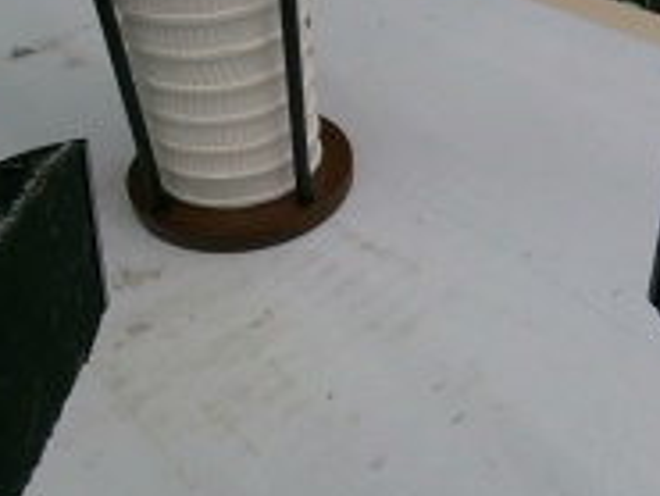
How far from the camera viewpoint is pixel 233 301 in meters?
0.31

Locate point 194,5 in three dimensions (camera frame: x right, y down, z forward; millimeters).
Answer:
(-49, -88, 278)

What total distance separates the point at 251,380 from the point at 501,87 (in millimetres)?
236

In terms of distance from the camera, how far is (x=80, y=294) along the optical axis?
9.8cm

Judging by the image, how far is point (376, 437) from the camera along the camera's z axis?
10.15 inches

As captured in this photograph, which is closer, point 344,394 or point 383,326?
point 344,394

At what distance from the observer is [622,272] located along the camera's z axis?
0.31 m

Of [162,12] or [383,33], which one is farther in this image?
[383,33]

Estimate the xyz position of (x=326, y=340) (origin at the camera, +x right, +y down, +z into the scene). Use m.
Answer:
(-0.001, 0.035, 0.292)

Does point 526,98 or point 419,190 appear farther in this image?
point 526,98

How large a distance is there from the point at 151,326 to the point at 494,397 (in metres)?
0.13

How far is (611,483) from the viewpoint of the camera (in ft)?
0.79

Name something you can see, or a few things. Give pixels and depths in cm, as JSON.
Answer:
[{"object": "holder", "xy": [247, 226], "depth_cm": 33.1}]

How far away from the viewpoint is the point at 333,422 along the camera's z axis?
26.3 cm

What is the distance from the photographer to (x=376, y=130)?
401mm

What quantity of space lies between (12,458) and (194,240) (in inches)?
10.03

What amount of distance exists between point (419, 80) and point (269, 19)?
0.551ft

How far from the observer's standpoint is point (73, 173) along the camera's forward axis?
99mm
